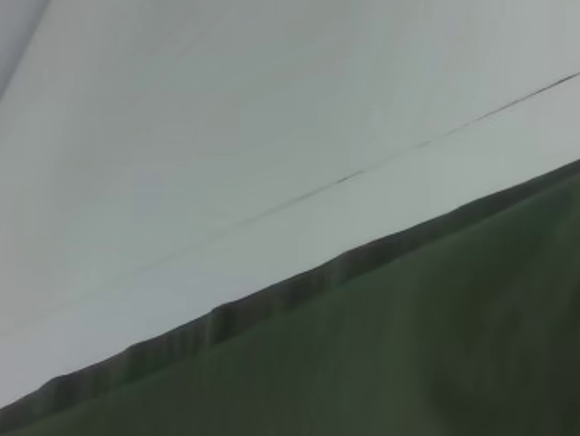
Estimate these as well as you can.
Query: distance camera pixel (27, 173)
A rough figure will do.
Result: I'd estimate 86 centimeters.
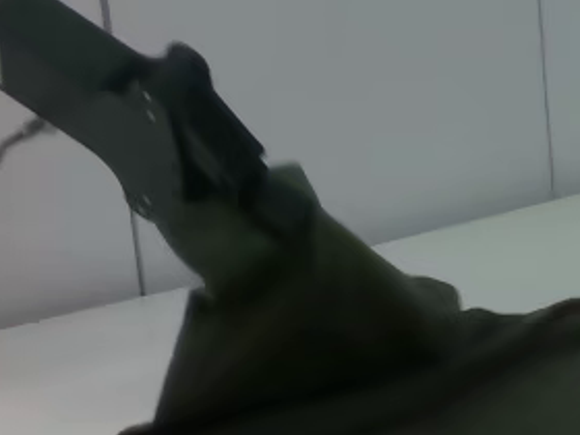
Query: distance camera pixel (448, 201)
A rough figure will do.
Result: I'd estimate 104 centimeters.
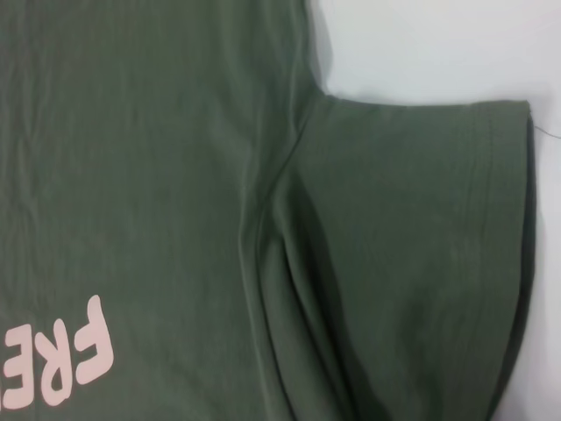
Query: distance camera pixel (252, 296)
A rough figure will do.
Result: I'd estimate 24 centimeters.
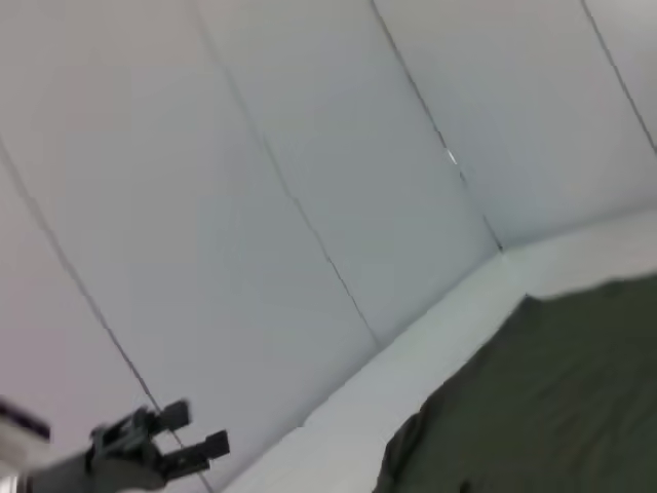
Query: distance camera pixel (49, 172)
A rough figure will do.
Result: I'd estimate 90 centimeters.
